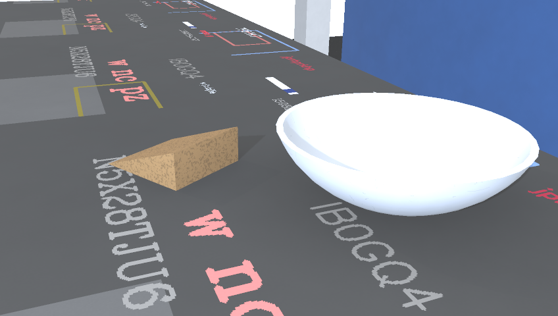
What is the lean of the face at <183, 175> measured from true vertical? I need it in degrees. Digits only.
0
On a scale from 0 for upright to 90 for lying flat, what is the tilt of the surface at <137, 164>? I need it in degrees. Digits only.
0
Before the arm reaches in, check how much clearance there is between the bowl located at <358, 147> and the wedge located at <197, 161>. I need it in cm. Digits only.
2.7
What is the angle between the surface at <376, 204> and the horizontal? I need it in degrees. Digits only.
46
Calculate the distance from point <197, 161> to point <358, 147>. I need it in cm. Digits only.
8.4
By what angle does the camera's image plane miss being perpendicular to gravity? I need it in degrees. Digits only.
67
